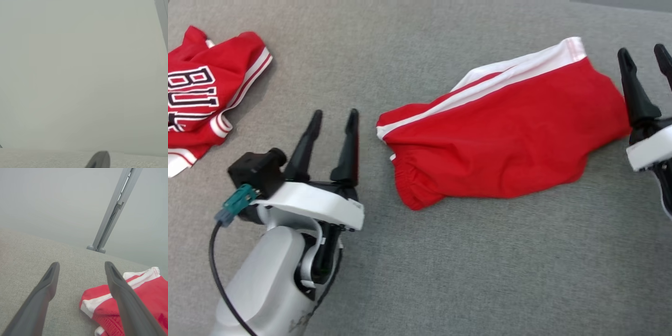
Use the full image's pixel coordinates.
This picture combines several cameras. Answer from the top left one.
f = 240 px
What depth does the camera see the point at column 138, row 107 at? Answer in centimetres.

Roughly 59.9 cm.

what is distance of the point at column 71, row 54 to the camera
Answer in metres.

Around 0.664 m.

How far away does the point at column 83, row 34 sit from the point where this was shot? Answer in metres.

Roughly 0.610 m.

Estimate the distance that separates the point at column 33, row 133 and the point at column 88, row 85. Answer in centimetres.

I'd say 41.1 cm.

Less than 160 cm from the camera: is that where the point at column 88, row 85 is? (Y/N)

Y

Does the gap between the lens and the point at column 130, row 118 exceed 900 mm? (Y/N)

N

